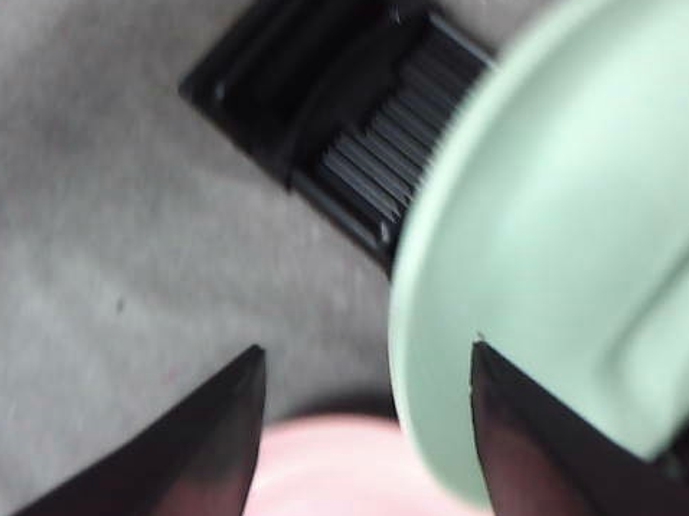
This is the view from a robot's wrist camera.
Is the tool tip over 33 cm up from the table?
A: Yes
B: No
B
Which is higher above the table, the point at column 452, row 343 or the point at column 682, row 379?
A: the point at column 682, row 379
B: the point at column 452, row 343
B
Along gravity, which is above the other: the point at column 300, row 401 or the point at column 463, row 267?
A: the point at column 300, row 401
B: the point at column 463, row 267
B
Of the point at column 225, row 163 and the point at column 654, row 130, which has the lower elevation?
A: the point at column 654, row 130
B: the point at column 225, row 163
B
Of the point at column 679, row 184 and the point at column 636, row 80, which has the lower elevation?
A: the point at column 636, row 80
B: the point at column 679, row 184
B
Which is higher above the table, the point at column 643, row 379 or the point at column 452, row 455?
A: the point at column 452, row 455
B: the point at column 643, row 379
A
